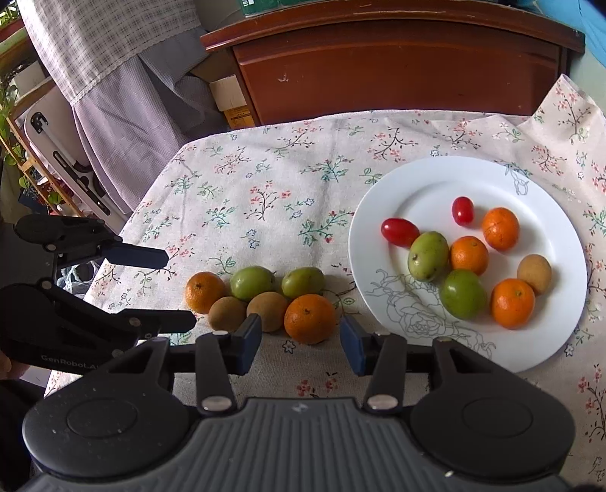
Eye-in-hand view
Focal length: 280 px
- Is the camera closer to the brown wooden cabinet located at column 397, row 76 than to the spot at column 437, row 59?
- No.
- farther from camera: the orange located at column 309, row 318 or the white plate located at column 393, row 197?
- The white plate.
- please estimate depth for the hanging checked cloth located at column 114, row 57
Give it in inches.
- 14.2 inches.
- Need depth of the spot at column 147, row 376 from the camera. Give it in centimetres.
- 6.1 centimetres.
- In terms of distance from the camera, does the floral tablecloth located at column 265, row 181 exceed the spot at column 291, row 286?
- Yes.
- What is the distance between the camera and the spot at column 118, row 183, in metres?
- 0.561 metres.
